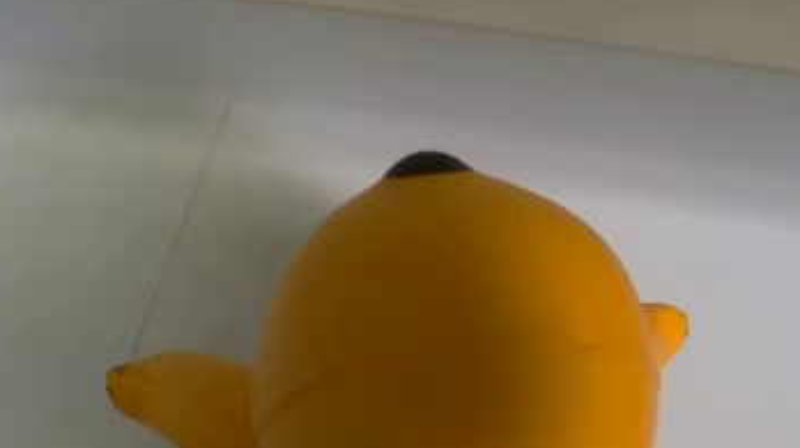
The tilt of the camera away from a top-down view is 33°.
